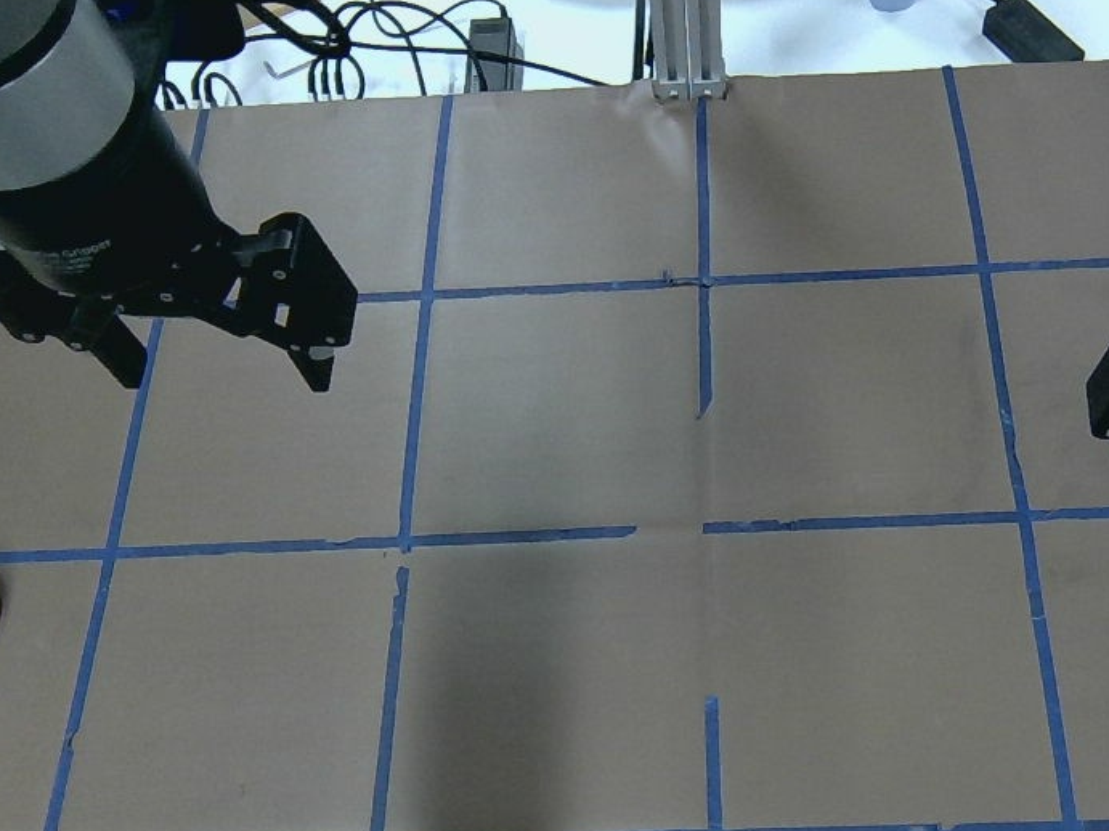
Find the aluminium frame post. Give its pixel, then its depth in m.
(687, 5), 0.973 m
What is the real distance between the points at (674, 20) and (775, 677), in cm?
58.6
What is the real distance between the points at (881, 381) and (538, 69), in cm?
55.7
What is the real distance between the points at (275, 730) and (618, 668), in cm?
25.8
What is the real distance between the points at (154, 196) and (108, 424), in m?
0.625
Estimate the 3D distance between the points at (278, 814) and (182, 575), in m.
0.221
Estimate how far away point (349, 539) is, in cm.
89.9
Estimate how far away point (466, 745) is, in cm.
82.6
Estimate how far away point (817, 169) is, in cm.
103.2
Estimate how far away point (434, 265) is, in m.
1.003
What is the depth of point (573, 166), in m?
1.046
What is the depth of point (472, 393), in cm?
94.6
